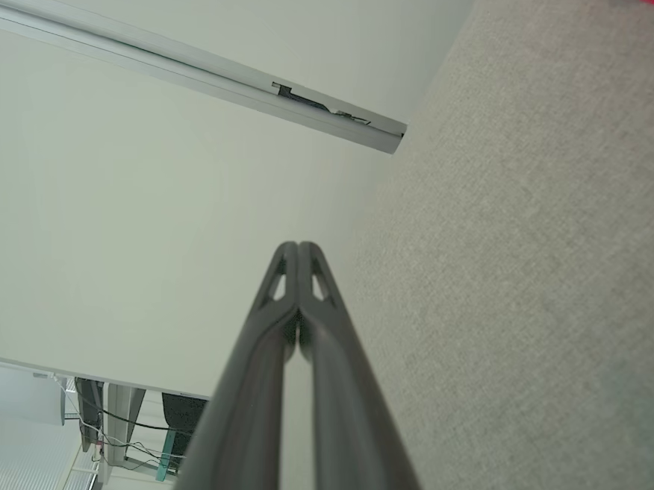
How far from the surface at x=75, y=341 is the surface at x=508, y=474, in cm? 117.6 cm.
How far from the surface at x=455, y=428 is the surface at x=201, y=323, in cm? 89.9 cm.
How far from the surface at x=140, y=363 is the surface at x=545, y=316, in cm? 118.6 cm.
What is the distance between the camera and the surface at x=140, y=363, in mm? 1093 mm.
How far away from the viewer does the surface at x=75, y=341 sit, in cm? 100.8 cm.
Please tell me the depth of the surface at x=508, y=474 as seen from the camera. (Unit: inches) 6.7 in.
